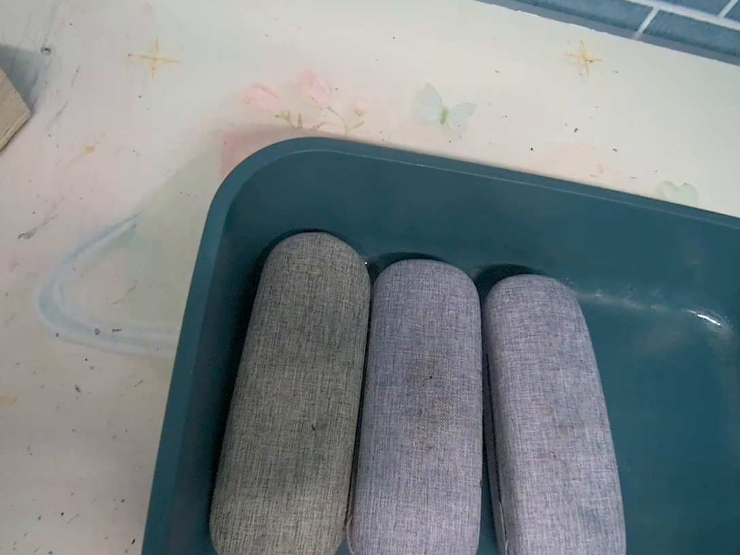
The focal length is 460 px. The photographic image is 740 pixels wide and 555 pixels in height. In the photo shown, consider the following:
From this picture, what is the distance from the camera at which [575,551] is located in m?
0.190

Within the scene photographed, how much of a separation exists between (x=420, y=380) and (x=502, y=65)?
0.267m

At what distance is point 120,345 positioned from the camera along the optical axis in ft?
0.813

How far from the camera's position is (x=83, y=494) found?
21.6 cm

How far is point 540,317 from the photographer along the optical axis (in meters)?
0.240

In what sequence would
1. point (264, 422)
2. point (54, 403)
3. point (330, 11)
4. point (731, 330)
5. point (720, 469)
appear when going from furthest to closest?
point (330, 11) → point (731, 330) → point (720, 469) → point (54, 403) → point (264, 422)

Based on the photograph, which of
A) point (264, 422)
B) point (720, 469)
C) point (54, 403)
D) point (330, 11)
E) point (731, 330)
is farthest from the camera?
point (330, 11)

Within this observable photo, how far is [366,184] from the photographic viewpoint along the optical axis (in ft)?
0.792

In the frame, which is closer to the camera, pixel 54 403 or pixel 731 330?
pixel 54 403

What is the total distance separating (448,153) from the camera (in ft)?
1.090

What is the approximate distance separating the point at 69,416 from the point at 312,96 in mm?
233

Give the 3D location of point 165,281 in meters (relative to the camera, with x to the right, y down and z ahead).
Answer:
(-0.112, 0.004, 0.265)

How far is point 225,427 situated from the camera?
214mm

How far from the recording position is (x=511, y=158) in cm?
33.9

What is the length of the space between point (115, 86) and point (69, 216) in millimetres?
88

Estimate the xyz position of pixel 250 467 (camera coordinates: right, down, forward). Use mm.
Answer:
(-51, 78, 196)

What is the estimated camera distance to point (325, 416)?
0.210m

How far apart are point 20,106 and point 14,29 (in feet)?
0.221

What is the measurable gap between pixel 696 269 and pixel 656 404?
0.081m

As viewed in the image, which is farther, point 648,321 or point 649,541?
point 648,321

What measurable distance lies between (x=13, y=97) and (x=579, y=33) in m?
0.405

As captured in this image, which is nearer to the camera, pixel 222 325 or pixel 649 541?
pixel 222 325

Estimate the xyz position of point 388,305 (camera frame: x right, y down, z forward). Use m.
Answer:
(0.010, 0.016, 0.241)
